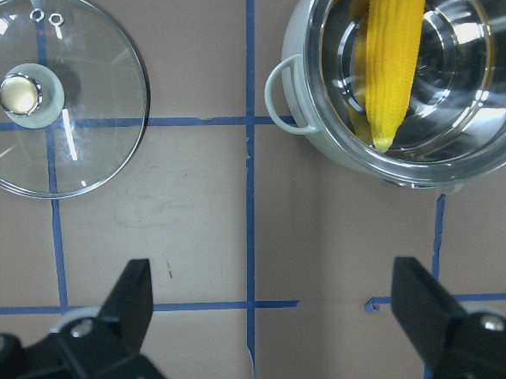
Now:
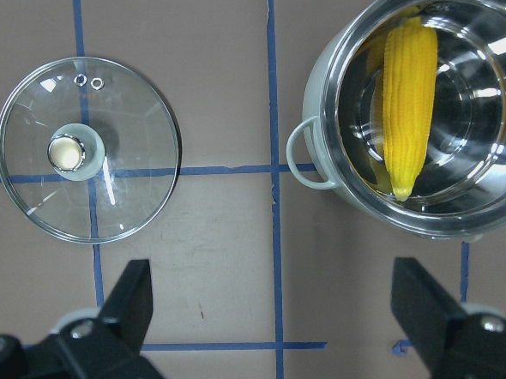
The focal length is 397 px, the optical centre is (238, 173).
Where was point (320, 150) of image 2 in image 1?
[300, 92]
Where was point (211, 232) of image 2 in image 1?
[181, 188]
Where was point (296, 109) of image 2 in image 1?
[274, 56]
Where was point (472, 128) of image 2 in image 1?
[455, 79]
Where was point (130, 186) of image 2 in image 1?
[93, 136]
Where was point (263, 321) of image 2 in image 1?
[235, 281]
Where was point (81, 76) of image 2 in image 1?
[38, 11]
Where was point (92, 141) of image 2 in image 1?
[50, 84]
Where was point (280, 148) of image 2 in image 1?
[255, 99]
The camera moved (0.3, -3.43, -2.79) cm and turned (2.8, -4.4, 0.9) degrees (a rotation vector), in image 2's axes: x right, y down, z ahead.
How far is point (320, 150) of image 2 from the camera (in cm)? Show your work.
In image 1: (300, 92)
Lens distortion: small
With the camera's turn undone = (300, 92) rotated by (-2.8, 4.4, -0.9) degrees = (330, 110)
Disparity in y = 110 - 150 = -40 px
Pixels from centre = 110 - 173 = -63 px
Depth = (focal length × move down - pixels from centre × move ahead) / disparity = (397 × (-3.43) - (-63) × (-2.79)) / (-40) = (-1361.71 - 175.77) / (-40) = -1537.48 / (-40) = 38.4 cm
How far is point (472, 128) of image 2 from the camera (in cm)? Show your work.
In image 1: (455, 79)
Lens distortion: small
With the camera's turn undone = (455, 79) rotated by (-2.8, 4.4, -0.9) degrees = (492, 92)
Disparity in y = 92 - 128 = -36 px
Pixels from centre = 92 - 173 = -81 px
Depth = (focal length × move down - pixels from centre × move ahead) / disparity = (397 × (-3.43) - (-81) × (-2.79)) / (-36) = (-1361.71 - 225.99) / (-36) = -1587.7 / (-36) = 44.1 cm
